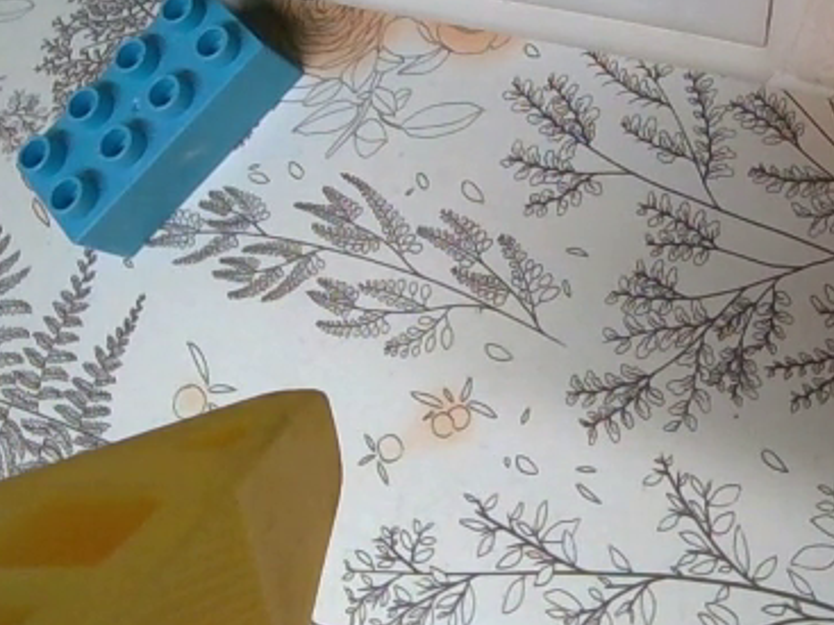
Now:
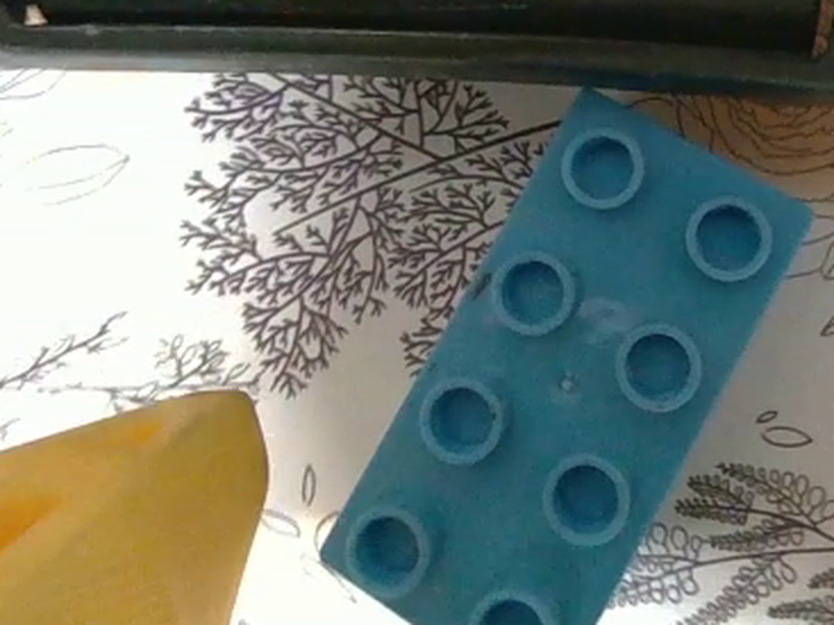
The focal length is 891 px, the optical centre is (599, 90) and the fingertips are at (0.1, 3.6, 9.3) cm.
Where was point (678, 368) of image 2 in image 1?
[170, 93]
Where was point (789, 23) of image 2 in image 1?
out of view
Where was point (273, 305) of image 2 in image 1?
[67, 82]
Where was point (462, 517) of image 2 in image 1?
[67, 144]
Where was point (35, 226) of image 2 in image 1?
out of view
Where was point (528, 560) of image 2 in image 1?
[83, 164]
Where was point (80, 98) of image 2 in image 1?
out of view
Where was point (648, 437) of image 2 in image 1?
[150, 122]
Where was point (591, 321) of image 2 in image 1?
[151, 71]
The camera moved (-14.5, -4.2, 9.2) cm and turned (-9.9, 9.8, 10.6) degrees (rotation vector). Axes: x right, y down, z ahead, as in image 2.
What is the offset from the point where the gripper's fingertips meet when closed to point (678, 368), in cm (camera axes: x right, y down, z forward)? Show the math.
In image 1: (170, 93)
Lens distortion: small
Without the rotation = (170, 93) rotated by (9.9, -9.8, -10.6) degrees = (-46, 34)
Disparity in x = -46 - 678 = -724 px
Pixels from centre = -46 - 599 = -645 px
Depth = (focal length * move right - pixels from centre * move ahead) / disparity = (891 * (-14.5) - (-645) * 9.2) / (-724) = (-12919.5 - (-5934)) / (-724) = -6985.5 / (-724) = 9.6 cm
Right of the camera = (x - centre x) * depth / focal length = (678 - 599) * 9.6 / 891 = 0.9 cm
Down from the camera = (y - centre y) * depth / focal length = (368 - 90) * 9.6 / 891 = 3.0 cm
Offset = (right, down, depth) - fingertips = (0.9, 3.0, 9.6) - (0.1, 3.6, 9.3) = (0.8, -0.6, 0.3) cm
Would closing now pinch that exact spot? yes
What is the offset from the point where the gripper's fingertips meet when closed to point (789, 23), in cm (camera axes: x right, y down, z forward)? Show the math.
In image 1: out of view, so can't triangulate
Depth by eye ≈ 8.8 cm
Right of the camera = (x - centre x) * depth / focal length = (789 - 599) * 8.8 / 891 = 1.9 cm
Down from the camera = (y - centre y) * depth / focal length = (23 - 90) * 8.8 / 891 = -0.7 cm
Offset = (right, down, depth) - fingertips = (1.9, -0.7, 8.8) - (0.1, 3.6, 9.3) = (1.8, -4.3, -0.5) cm
Would closing now pinch that exact spot? no
